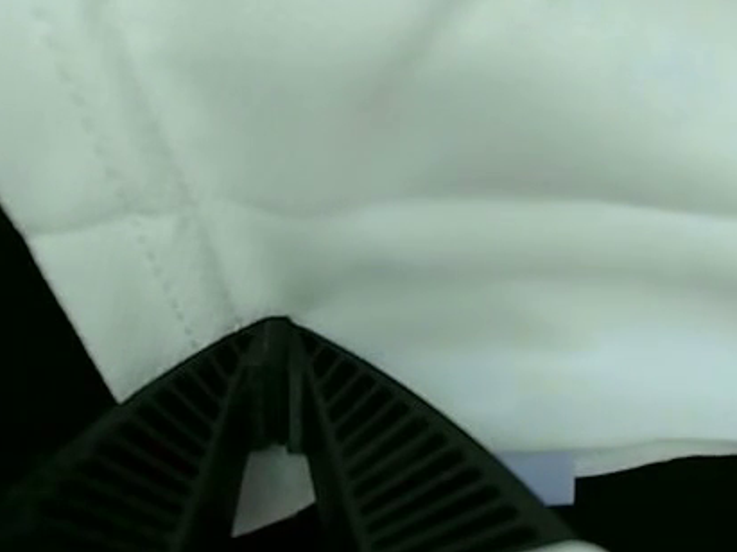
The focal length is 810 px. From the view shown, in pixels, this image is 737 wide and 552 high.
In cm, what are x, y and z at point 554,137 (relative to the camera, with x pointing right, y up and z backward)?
(3.1, 2.3, -13.3)

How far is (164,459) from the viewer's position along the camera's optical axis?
109mm

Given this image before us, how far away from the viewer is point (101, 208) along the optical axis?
0.135 meters

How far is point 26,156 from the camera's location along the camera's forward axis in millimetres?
128

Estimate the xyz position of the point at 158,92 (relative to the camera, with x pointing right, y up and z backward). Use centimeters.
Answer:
(-3.4, 3.0, -12.9)

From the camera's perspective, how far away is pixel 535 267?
14.7 cm

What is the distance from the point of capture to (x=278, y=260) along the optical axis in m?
0.145

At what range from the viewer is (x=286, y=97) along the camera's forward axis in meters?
0.129

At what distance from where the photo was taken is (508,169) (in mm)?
137

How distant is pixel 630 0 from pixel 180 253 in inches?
3.36

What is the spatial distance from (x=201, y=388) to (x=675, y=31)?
9.3 centimetres

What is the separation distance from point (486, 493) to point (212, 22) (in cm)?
7.9

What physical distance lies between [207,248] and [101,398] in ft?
0.101

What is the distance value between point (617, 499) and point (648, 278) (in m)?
0.045

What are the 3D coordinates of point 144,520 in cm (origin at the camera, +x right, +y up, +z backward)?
(-2.7, -2.9, -10.0)

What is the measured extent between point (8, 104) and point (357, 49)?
55mm

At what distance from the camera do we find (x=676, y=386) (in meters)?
0.159

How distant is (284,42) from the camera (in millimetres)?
124
